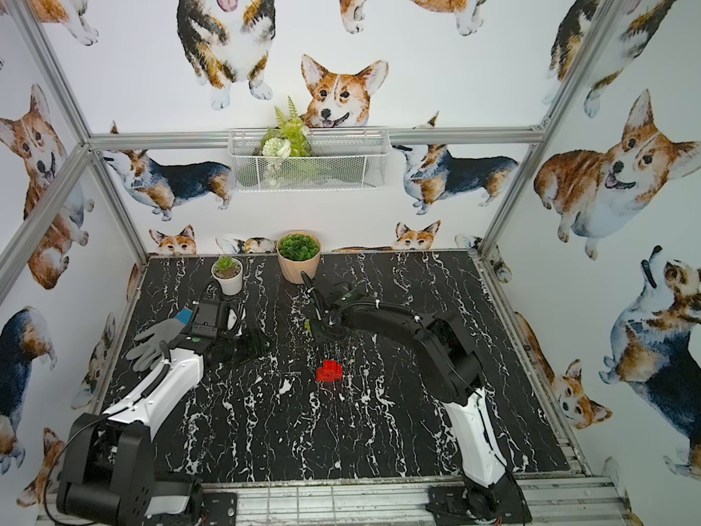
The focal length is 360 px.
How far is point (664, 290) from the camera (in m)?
0.676
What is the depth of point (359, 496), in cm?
77.9
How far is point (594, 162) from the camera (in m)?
0.833
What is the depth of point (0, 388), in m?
0.667
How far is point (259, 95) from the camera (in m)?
0.891
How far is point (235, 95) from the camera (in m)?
0.885
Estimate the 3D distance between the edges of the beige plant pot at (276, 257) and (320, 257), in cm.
13.1
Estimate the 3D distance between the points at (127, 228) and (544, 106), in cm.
121.9
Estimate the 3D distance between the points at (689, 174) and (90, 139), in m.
1.274
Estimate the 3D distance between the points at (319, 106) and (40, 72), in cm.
63.3
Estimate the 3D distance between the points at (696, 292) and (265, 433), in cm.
87.2
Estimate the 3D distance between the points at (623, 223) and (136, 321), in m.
1.232
